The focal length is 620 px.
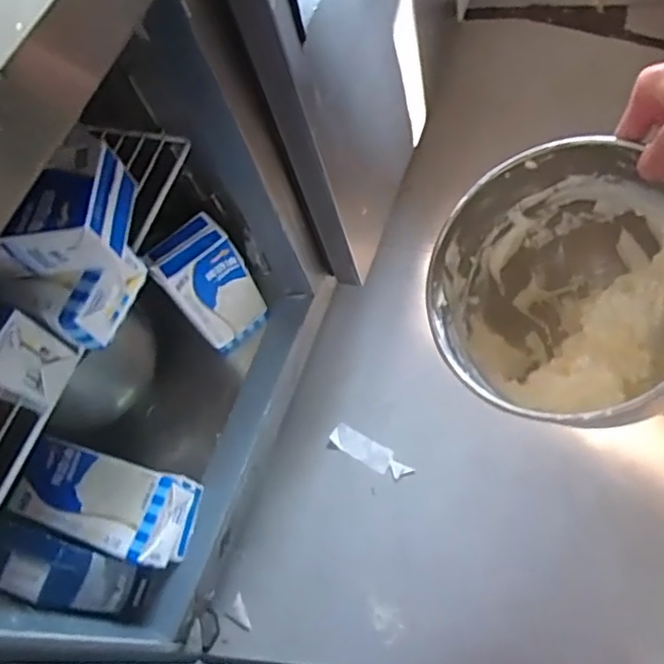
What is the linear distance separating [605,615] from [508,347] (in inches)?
18.17

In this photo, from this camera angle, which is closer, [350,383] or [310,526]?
[310,526]

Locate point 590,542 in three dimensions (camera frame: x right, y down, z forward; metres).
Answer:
(0.374, 0.305, 0.898)

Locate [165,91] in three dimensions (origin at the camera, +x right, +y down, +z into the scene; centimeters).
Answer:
(-17.2, -24.9, 64.2)

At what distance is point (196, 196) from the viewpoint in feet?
2.639

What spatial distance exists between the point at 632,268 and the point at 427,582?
52.5cm

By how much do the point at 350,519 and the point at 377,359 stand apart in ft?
0.883

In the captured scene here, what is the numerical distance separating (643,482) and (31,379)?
0.835 metres

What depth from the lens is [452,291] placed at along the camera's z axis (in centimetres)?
59.0

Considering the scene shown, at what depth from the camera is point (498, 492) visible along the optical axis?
945mm

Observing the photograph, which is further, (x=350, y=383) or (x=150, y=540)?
(x=350, y=383)

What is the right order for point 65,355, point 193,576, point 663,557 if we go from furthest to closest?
point 663,557
point 193,576
point 65,355

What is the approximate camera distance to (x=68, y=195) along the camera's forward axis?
50.7cm

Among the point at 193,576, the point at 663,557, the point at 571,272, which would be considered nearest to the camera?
the point at 571,272

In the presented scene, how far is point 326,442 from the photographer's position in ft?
3.305

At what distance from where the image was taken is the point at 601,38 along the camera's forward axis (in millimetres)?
1293

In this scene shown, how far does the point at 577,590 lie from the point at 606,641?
6.9 cm

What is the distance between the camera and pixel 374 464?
97.3 cm

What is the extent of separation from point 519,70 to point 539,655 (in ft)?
3.594

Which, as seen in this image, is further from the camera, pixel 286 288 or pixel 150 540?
pixel 286 288

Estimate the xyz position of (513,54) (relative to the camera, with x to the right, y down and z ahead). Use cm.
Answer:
(38.2, -58.4, 130.6)

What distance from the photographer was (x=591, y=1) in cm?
134.3

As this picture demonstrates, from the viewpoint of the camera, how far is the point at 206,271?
778 millimetres
